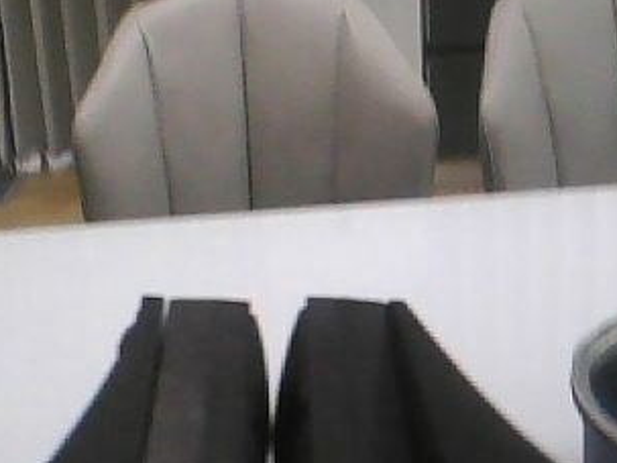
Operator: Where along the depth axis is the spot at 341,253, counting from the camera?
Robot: around 80.8cm
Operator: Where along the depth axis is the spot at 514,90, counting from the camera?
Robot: around 127.0cm
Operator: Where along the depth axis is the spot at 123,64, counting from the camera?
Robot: around 125.7cm
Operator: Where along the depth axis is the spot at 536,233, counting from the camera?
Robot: around 83.6cm
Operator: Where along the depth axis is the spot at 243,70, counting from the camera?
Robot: around 134.5cm
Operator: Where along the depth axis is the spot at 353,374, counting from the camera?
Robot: around 10.1cm
